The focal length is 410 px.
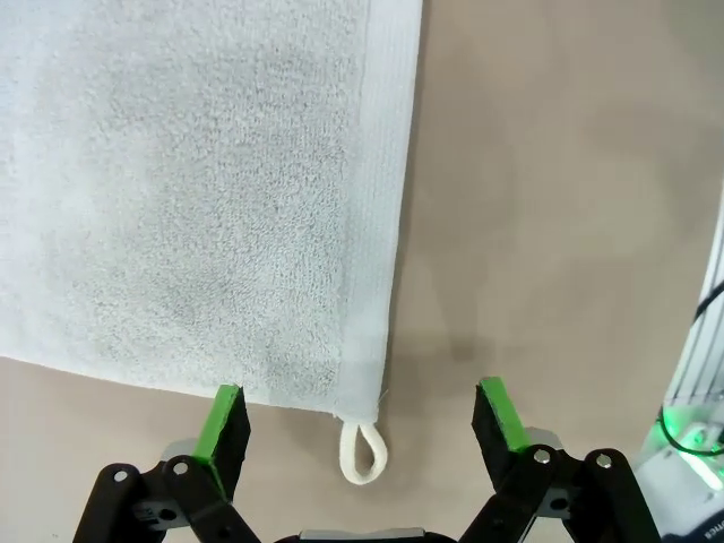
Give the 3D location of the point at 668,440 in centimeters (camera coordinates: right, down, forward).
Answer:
(32.2, 17.0, 32.1)

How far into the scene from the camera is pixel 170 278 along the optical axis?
147 mm

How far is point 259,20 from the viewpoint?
0.117 metres

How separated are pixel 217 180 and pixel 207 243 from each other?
24 mm

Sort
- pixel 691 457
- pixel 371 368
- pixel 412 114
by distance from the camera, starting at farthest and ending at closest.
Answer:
pixel 691 457, pixel 371 368, pixel 412 114

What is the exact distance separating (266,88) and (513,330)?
126mm

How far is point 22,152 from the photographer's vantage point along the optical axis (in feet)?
0.426

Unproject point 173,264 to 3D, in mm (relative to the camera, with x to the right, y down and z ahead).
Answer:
(-71, -6, 145)

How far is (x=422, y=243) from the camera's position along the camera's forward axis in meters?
0.142

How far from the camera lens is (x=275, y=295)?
148 millimetres

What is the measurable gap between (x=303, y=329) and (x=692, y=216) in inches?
6.76

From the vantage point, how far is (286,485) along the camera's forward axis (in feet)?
0.590

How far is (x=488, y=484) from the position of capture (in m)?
0.178

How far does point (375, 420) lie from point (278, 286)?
0.069 meters

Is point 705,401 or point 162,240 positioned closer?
point 162,240

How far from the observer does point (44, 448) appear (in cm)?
18.5

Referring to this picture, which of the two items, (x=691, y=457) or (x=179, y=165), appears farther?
(x=691, y=457)

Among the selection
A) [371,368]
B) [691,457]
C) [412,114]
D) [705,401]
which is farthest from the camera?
[705,401]

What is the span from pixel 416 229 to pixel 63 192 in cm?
14.4

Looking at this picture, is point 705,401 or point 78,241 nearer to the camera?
point 78,241

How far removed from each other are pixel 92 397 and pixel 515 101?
22.6 centimetres

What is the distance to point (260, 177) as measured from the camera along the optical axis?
135 mm

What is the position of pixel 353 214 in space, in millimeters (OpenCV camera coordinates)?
(-3, -22, 139)
